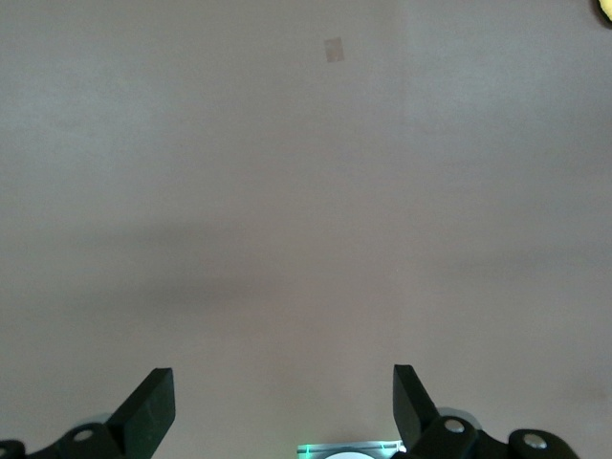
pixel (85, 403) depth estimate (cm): 62.7
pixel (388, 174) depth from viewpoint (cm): 53.8
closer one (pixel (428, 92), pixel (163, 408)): pixel (163, 408)
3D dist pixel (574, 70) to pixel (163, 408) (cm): 62.8
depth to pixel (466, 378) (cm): 61.5
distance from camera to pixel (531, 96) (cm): 51.4
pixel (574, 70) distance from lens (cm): 50.6
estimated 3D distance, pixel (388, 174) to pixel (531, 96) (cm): 22.4
